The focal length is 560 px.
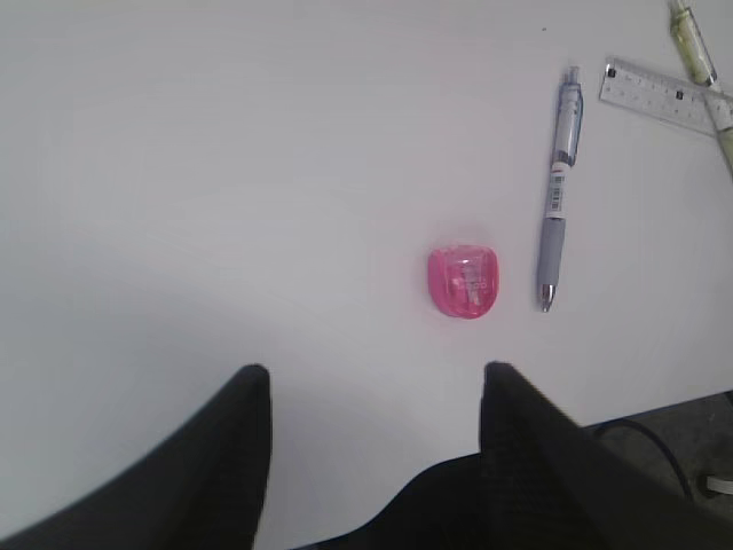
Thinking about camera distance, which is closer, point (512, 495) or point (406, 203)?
point (512, 495)

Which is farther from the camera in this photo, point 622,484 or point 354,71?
point 354,71

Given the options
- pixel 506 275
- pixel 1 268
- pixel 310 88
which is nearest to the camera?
pixel 1 268

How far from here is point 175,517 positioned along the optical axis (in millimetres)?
67

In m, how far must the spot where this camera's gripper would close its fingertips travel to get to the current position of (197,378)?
0.18

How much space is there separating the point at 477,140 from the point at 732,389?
0.799 feet

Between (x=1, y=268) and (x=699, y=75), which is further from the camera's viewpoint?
(x=699, y=75)

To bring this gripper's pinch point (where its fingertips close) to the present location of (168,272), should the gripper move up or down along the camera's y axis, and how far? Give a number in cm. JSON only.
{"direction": "up", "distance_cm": 2.4}

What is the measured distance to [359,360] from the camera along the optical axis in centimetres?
30.4

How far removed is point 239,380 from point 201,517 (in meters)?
0.04

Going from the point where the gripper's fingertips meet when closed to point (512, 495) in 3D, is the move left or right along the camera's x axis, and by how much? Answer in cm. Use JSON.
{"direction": "right", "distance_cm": 2.3}

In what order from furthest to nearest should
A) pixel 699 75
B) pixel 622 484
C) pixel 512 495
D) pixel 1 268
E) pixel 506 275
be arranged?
pixel 699 75 → pixel 506 275 → pixel 1 268 → pixel 512 495 → pixel 622 484

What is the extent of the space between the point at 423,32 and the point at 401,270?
137 mm

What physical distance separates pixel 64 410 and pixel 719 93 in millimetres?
426

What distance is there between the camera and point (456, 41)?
12.98 inches

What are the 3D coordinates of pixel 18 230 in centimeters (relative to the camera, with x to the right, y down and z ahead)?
(-15.9, -1.2, 26.0)

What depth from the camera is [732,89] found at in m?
0.39

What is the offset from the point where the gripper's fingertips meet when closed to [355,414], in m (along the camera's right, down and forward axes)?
(-0.008, 0.053, 0.181)

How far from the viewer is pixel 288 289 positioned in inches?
11.59

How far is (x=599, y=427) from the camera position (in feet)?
1.16

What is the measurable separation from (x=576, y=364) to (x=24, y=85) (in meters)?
0.33

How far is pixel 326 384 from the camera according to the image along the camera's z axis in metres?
0.30

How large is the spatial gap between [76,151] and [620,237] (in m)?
0.31

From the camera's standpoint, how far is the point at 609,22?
36.1 cm

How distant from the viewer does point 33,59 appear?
10.44 inches

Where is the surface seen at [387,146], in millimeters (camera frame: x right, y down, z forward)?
(12, -62, 314)

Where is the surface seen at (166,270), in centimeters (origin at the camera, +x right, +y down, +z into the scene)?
(-9.8, 0.7, 27.8)
